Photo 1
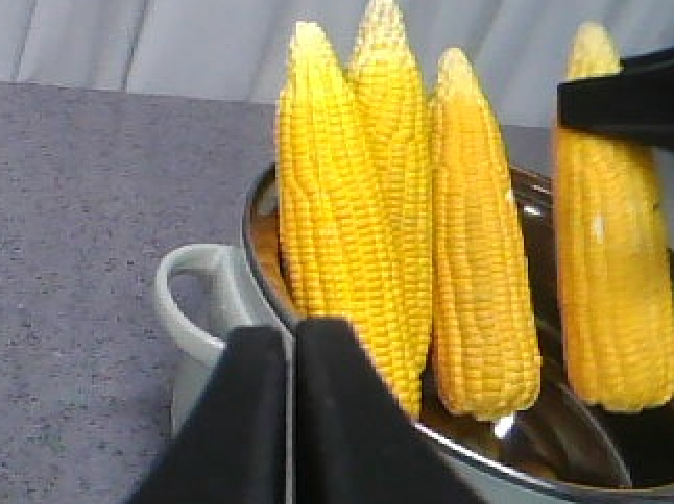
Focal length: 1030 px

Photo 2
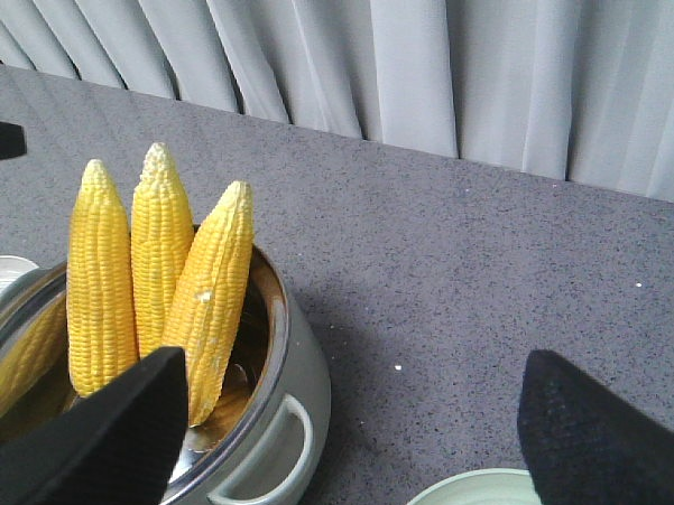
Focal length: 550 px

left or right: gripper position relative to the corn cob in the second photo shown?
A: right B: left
A
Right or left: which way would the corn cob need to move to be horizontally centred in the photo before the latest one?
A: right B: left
B
